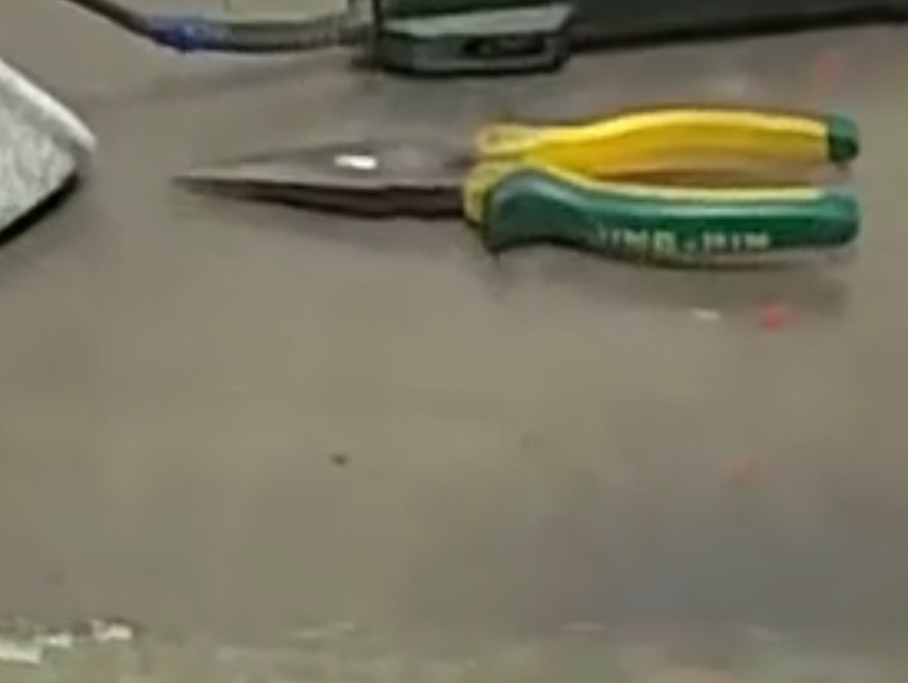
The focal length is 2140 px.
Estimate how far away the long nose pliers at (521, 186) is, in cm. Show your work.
Edges: (187, 186), (847, 186)
True size across the view ≈ 19.7 cm
Apparent size = 847 - 187 = 660 px
Depth = focal length · true size / apparent size = 2140 · 19.7 / 660 = 63.9 cm
